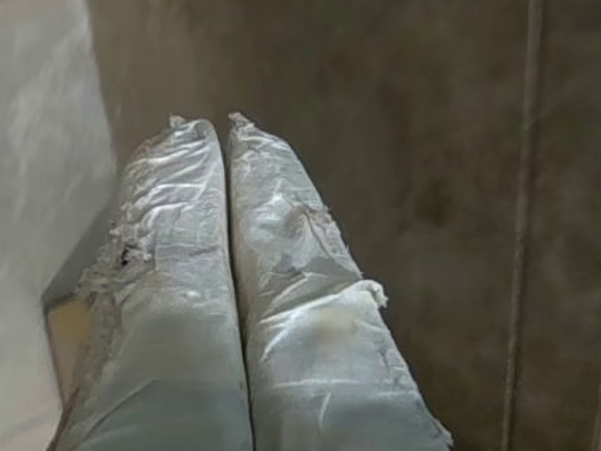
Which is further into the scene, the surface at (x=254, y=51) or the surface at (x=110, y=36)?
The surface at (x=110, y=36).

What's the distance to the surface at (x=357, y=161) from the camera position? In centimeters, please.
59 centimeters.

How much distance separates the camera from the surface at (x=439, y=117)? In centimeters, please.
51 centimeters.

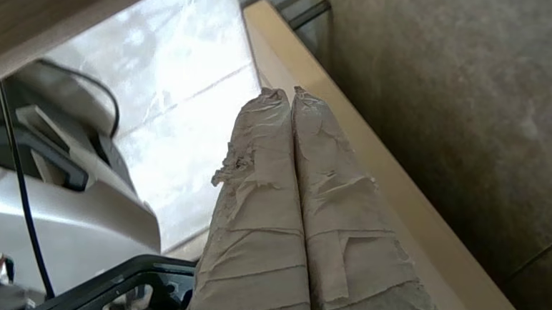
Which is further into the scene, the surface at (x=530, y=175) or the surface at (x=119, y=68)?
The surface at (x=119, y=68).

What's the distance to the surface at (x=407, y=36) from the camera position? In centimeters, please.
56 centimeters.

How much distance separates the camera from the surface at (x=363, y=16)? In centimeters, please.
64 centimeters.

